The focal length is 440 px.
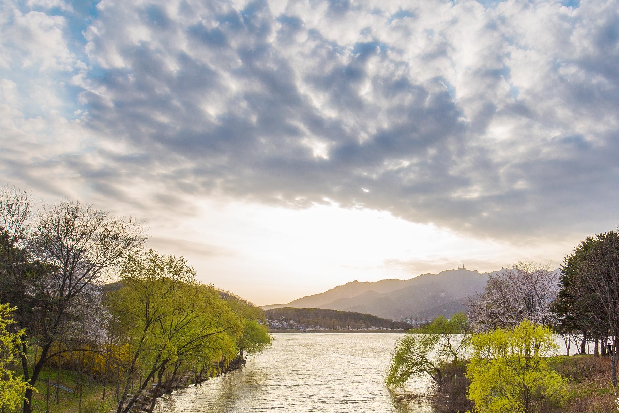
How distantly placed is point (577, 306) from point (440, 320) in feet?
46.1

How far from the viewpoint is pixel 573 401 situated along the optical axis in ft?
78.2

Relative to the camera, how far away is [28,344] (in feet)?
64.7

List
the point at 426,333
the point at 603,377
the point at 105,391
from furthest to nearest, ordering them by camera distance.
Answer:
1. the point at 426,333
2. the point at 105,391
3. the point at 603,377

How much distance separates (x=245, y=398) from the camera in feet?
140

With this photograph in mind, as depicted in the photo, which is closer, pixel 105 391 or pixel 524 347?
pixel 524 347

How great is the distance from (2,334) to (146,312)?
14.4 meters

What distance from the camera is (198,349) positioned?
34401mm

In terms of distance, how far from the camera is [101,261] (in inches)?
904

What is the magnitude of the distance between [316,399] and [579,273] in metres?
27.0

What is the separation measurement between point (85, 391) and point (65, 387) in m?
2.18

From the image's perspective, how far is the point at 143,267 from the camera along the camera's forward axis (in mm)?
29931

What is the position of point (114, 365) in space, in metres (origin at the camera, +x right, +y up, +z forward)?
(-17.60, -15.09, 42.65)

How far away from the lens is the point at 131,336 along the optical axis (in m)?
32.3

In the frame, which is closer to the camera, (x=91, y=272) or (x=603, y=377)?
(x=91, y=272)

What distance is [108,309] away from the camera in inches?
1404

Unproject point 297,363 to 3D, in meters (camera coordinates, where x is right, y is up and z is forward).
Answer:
(-1.72, -28.83, 77.99)

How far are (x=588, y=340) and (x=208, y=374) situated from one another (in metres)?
44.1

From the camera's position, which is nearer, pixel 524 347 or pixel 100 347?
pixel 524 347

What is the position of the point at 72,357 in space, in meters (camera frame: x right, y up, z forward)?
(-20.06, -13.54, 40.78)

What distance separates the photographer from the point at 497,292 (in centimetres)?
4647

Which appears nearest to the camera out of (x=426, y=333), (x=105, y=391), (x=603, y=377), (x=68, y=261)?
(x=68, y=261)

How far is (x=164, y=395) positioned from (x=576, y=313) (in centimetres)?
4134
